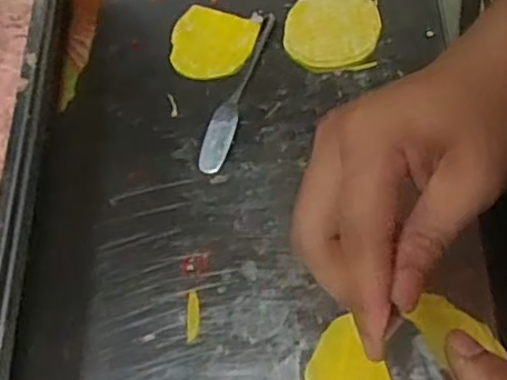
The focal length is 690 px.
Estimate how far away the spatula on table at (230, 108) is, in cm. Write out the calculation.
Edges: (266, 15), (209, 175)
Physical size ≈ 12.0 cm
Apparent size = sqrt((266 - 209)^2 + (175 - 15)^2) = 170 px
Distance = focal length * physical size / apparent size = 690 * 12.0 / 170 = 48.7 cm
